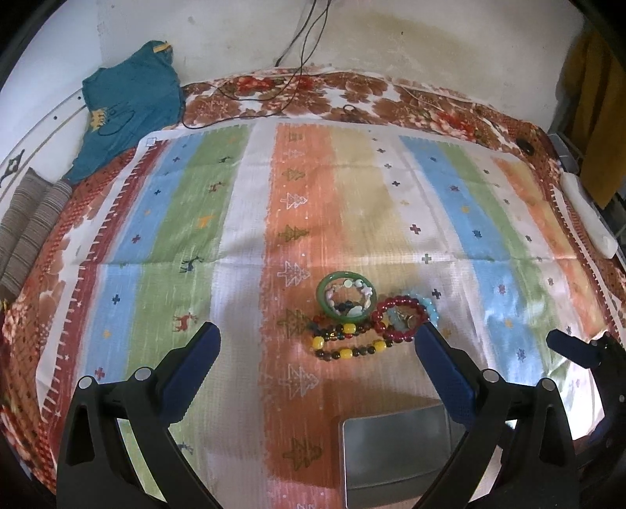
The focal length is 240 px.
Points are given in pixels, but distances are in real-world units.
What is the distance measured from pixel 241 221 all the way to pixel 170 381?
0.31m

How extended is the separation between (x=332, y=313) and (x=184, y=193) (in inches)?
13.28

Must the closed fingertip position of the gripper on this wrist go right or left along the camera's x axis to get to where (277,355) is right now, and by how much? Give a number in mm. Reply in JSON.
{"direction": "left", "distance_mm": 44}

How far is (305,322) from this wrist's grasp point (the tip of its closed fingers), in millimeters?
151

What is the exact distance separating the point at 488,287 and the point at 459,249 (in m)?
0.08

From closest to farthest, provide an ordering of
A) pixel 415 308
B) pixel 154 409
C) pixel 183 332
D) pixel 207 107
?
1. pixel 154 409
2. pixel 183 332
3. pixel 415 308
4. pixel 207 107

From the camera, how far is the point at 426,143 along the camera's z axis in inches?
21.75

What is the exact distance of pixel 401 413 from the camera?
21.4 cm

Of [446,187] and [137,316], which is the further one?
[446,187]

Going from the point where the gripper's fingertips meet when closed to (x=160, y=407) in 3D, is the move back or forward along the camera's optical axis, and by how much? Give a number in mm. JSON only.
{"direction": "back", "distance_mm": 76}

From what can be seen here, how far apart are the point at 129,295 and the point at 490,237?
619mm

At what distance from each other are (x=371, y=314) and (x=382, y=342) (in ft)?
0.12

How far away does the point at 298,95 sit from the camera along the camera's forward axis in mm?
620

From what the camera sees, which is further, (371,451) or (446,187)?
(446,187)

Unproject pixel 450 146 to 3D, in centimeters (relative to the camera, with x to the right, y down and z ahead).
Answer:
(38.7, -32.6, 56.5)

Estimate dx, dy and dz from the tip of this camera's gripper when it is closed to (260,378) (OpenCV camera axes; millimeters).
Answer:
(-60, 94, 99)

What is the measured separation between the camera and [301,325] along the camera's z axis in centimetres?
27.3

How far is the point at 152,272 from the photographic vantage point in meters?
0.29

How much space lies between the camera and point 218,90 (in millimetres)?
617

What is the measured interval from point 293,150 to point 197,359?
0.46 meters

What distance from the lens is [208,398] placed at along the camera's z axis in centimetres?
21.0

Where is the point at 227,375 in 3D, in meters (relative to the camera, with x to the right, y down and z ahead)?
(-0.098, 0.128, 0.229)

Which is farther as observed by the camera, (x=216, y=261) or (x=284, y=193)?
(x=284, y=193)

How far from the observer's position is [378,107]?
619mm

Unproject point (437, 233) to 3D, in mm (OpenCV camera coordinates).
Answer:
(199, -41, 362)

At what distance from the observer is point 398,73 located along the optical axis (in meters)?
0.67

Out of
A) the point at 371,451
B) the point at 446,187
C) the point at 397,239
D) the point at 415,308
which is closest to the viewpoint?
the point at 371,451
